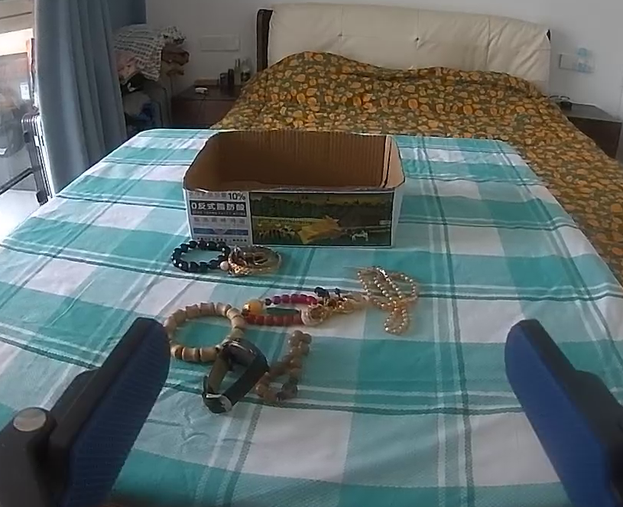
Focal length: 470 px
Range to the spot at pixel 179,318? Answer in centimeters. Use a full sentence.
The spot at pixel 179,318 is at a depth of 48.3 centimeters.
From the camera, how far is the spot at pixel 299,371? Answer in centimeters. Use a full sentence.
Along the camera's viewing axis, the spot at pixel 299,371 is 42.2 centimeters out.
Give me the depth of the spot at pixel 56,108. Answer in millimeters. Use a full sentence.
The distance from the camera to the spot at pixel 56,108 is 1814 millimeters.
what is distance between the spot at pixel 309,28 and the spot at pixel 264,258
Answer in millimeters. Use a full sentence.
The distance of the spot at pixel 309,28 from the spot at pixel 264,258 is about 2244 millimeters.
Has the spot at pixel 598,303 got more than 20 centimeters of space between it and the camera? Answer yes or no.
Yes.
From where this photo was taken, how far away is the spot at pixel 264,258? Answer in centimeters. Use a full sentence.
The camera sees the spot at pixel 264,258 at a depth of 58.8 centimeters.
